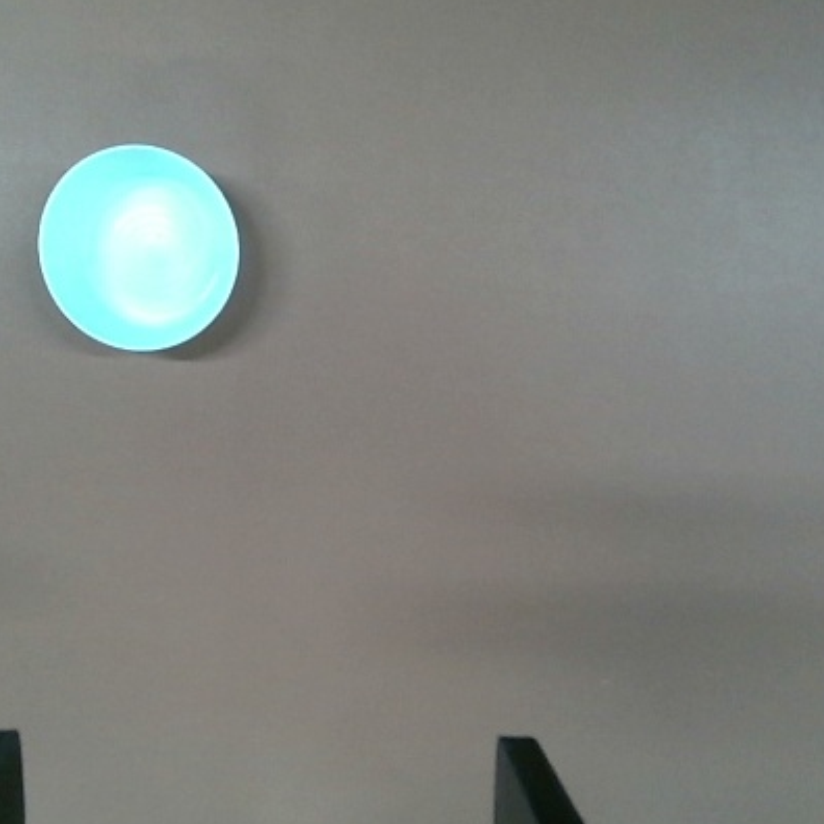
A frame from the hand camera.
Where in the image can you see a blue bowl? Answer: column 140, row 250
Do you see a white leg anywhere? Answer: No
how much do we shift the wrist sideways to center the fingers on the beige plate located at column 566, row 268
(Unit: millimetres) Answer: I don't see a beige plate.
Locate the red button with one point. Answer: No red button in view, so I can't say.
